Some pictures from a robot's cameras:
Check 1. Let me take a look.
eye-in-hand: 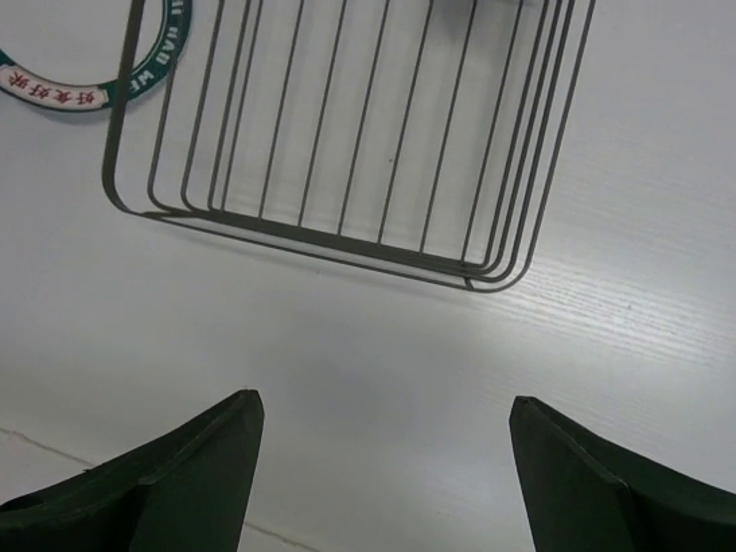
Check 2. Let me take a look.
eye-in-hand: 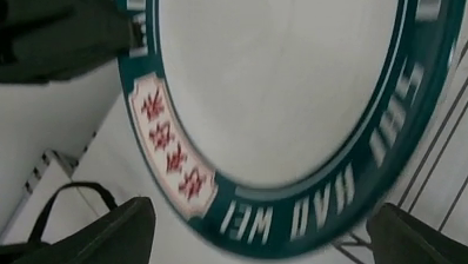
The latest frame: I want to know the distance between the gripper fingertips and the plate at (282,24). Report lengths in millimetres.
66 mm

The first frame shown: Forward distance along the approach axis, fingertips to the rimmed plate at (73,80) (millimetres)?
345 mm

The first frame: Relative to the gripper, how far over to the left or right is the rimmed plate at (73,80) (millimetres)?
248 mm to the left

